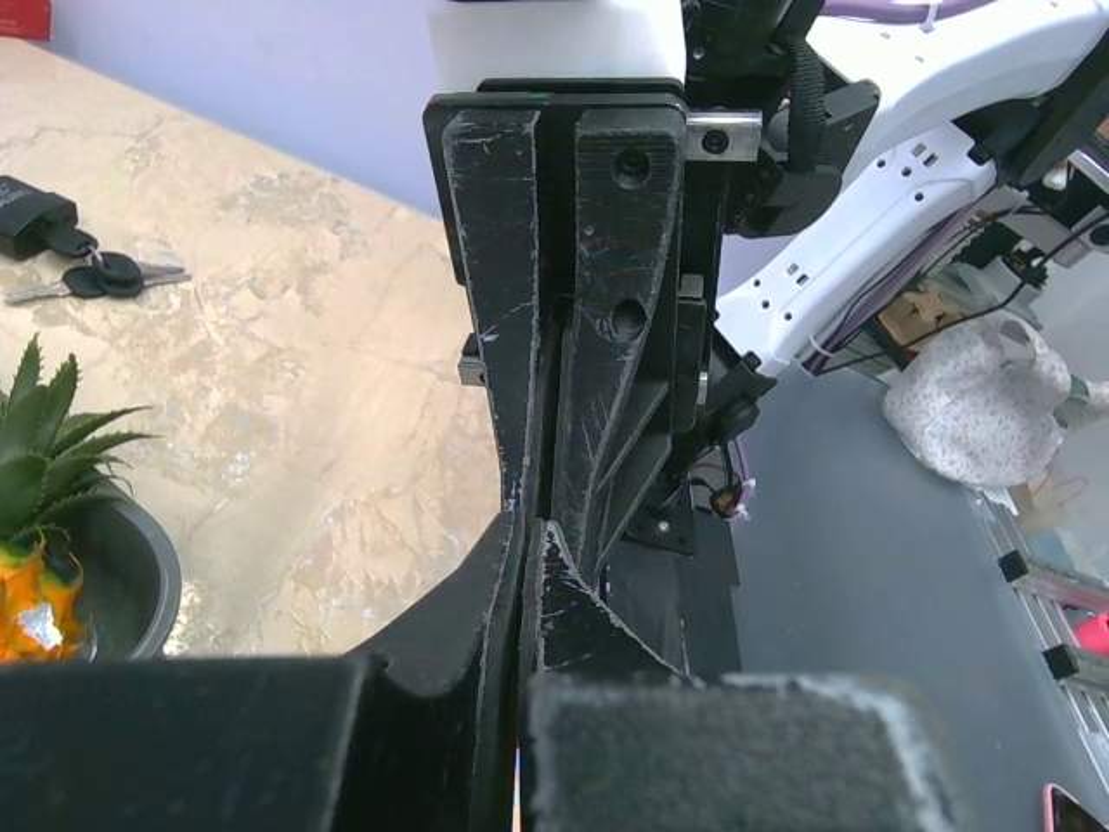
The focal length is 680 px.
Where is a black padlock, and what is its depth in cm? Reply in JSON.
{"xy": [32, 215], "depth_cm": 44.6}
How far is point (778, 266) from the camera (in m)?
0.48
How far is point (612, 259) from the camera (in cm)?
15.0
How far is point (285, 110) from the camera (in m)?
0.68
